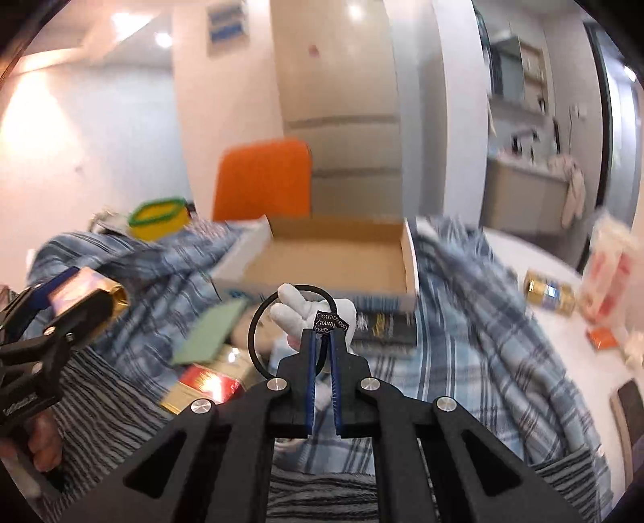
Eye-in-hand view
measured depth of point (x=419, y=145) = 138.7 cm
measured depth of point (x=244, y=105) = 131.5 cm
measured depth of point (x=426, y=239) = 34.7 cm
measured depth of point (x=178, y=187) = 285.6 cm
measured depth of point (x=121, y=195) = 201.6 cm
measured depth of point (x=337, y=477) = 11.1 cm
